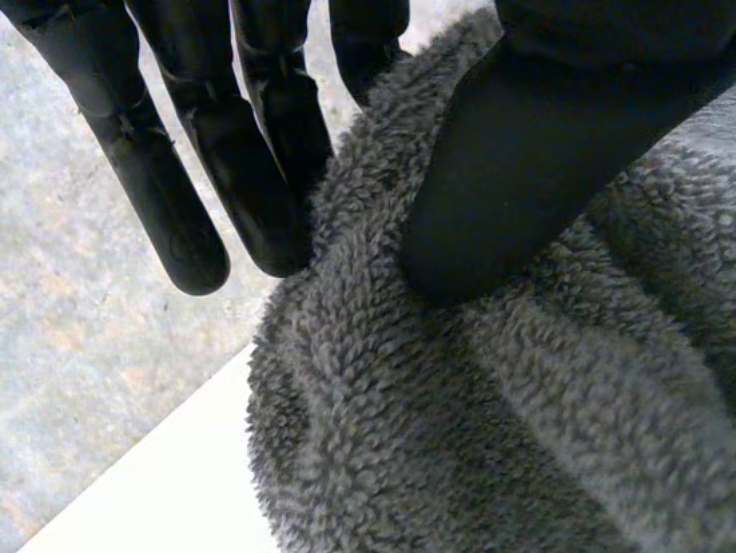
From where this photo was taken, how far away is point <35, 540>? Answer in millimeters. 554
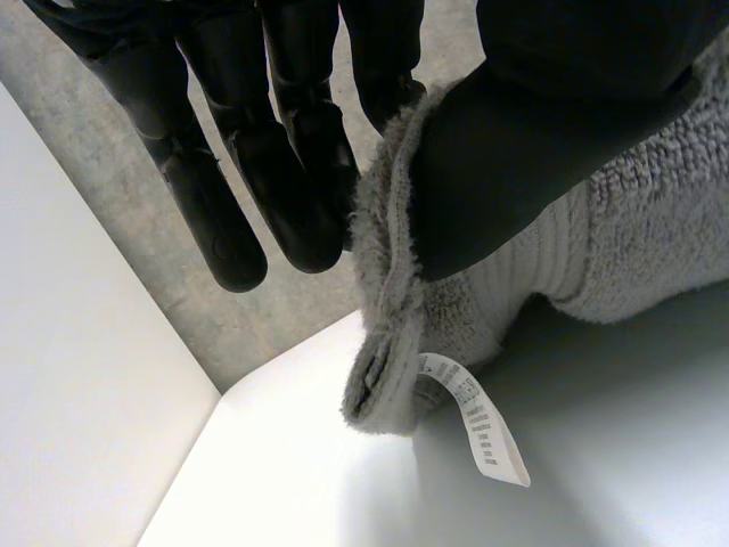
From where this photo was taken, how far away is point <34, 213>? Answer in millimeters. 471
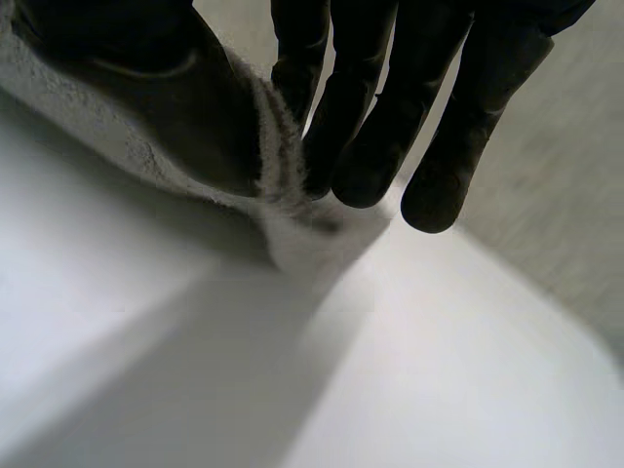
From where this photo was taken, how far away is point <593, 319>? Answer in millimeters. 539
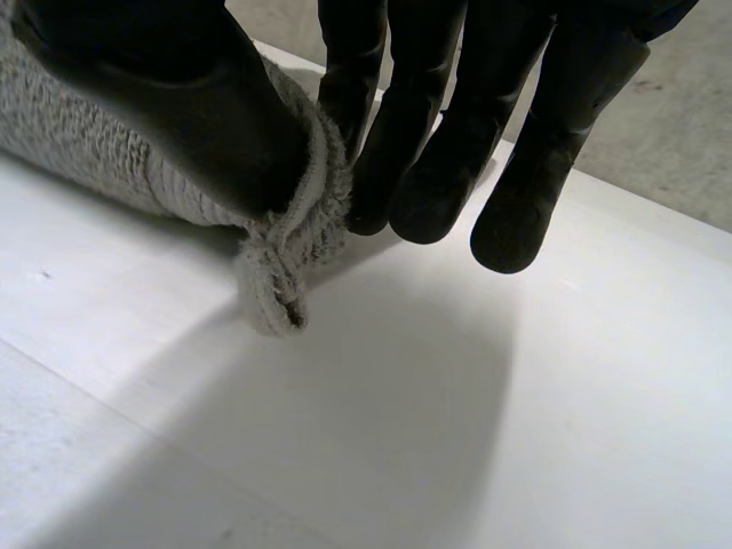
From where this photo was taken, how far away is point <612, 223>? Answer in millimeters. 452
